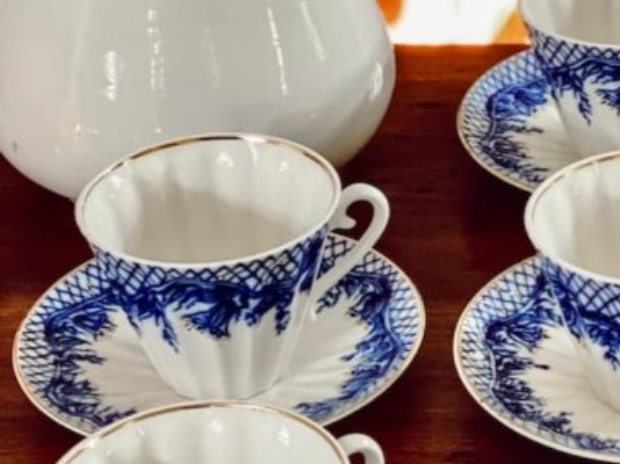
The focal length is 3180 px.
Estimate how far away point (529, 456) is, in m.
1.05
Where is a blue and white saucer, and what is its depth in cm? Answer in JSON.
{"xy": [125, 383], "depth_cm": 108.4}
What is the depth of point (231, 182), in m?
1.10
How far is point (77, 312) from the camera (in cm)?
111.5
